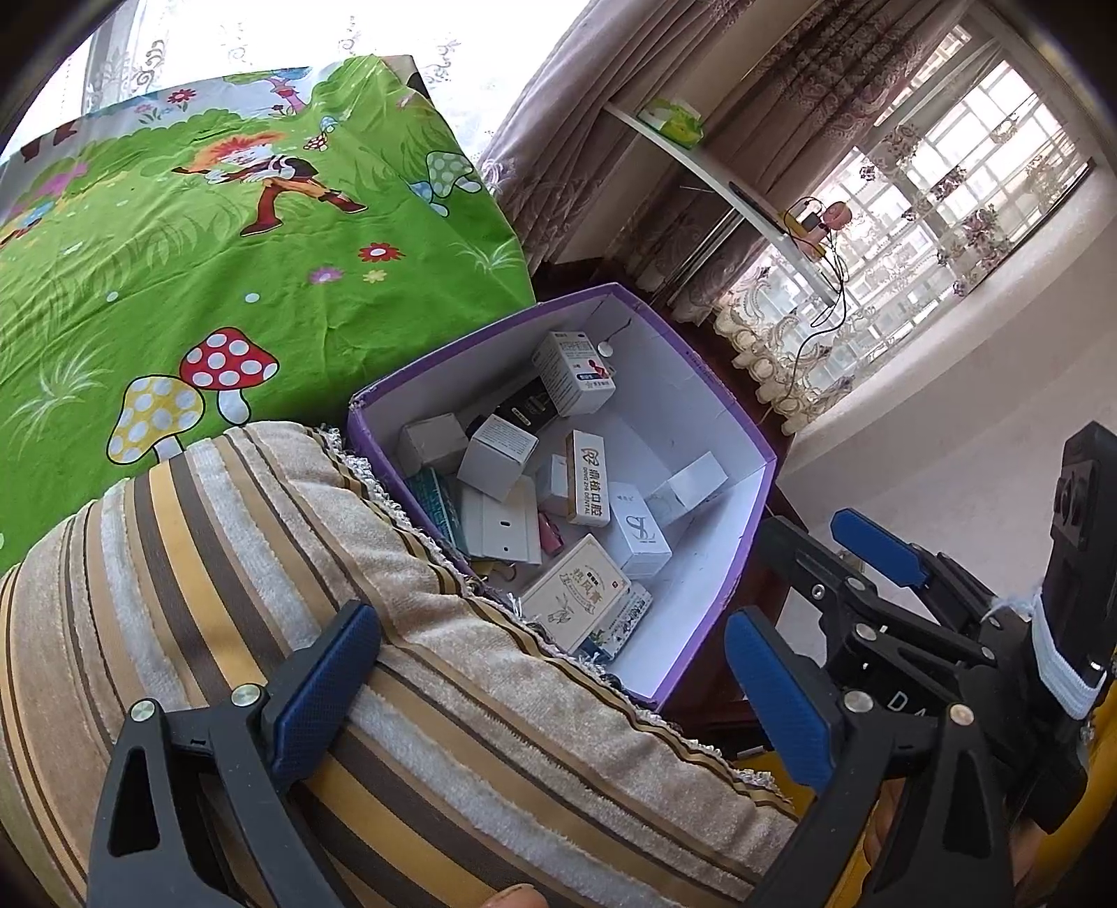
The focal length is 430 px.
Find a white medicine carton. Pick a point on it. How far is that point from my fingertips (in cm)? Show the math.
Where the fingertips would meet: at (549, 595), depth ~ 13.1 cm
White medicine carton: at (577, 371), depth ~ 35.2 cm
Ahead = object depth - fingertip depth = 35.2 - 13.1 = 22.1 cm
Right of the fingertips ~ 2.2 cm
Down from the fingertips ~ -12.8 cm
Total distance = sqrt(ahead**2 + right**2 + down**2) = sqrt(22.1**2 + 2.2**2 + (-12.8)**2) = 25.6 cm
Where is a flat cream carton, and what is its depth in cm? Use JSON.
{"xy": [577, 594], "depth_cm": 29.1}
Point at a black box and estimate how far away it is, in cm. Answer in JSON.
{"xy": [524, 406], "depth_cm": 36.2}
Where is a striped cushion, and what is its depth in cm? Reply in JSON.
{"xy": [350, 559], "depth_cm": 11.8}
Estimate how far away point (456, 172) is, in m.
0.32
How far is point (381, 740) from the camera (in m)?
0.08
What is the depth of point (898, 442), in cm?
101.0
